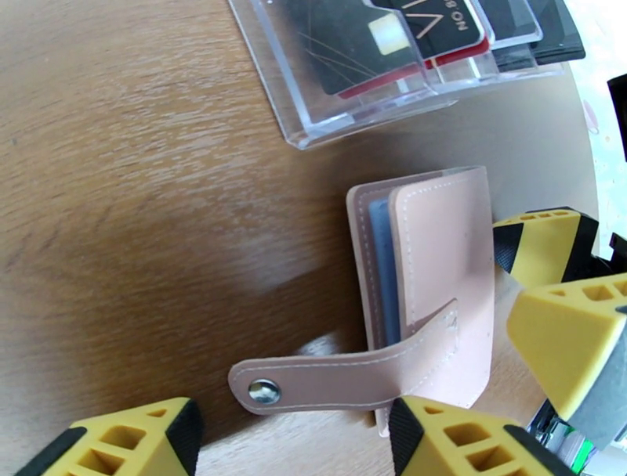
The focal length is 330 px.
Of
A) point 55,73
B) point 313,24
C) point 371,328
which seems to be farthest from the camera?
point 371,328

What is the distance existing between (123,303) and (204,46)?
78mm

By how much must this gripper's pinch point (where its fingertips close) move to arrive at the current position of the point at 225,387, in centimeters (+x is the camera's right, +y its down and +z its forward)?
(-2.5, -0.5, 0.3)

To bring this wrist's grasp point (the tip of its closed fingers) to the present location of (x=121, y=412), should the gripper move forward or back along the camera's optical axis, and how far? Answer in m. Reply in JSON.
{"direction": "back", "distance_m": 0.018}

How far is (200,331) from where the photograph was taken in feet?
0.293

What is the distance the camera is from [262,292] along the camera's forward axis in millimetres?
97

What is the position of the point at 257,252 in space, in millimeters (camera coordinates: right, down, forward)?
(-12, 2, 96)

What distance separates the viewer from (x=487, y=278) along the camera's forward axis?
0.126 m

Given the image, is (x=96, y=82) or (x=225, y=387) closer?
(x=96, y=82)

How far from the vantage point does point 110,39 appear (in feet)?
0.226

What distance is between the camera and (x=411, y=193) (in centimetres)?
9.1

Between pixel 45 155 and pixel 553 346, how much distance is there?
151 millimetres

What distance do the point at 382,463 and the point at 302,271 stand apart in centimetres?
11.0

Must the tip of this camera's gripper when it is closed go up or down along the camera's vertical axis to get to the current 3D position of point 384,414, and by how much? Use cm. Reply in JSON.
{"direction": "down", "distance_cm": 1.8}

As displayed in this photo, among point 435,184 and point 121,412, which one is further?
point 435,184

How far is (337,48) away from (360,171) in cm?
4.4

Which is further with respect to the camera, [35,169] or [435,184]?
[435,184]

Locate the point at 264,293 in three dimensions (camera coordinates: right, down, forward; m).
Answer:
(-0.010, 0.014, 0.098)

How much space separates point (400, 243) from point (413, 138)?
0.058 m

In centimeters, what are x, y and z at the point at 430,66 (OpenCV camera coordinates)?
(3.5, -4.8, 7.3)

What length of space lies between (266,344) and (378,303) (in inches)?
1.49

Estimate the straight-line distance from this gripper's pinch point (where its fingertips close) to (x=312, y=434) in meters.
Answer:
0.030

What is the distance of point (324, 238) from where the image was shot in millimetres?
106

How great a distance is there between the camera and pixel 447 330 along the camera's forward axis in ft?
0.336

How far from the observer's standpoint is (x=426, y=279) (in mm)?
96

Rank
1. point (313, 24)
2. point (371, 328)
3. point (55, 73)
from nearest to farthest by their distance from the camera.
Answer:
point (55, 73), point (313, 24), point (371, 328)

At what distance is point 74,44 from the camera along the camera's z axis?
0.209 ft
